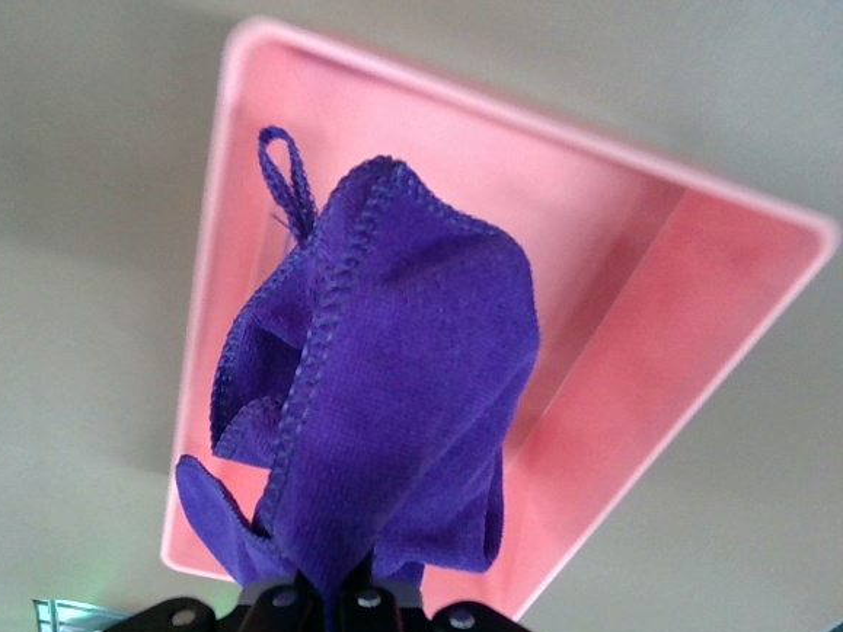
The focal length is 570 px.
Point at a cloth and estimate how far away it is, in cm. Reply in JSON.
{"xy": [377, 392], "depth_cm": 15.6}
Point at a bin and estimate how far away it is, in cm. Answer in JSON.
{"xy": [638, 290], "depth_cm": 33.1}
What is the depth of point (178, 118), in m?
0.296
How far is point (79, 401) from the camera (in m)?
0.414
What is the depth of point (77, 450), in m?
0.444
